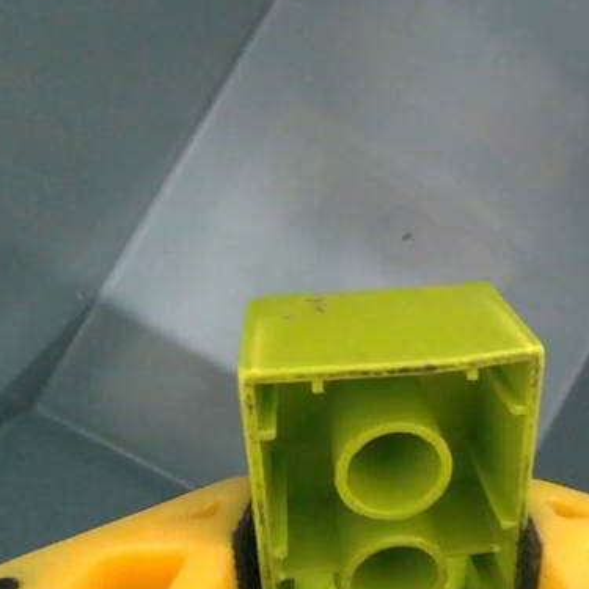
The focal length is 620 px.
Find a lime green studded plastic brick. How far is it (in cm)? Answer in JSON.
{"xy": [391, 401], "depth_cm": 7.1}
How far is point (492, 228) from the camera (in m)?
0.18
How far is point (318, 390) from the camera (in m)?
0.06
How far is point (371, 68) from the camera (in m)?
0.17
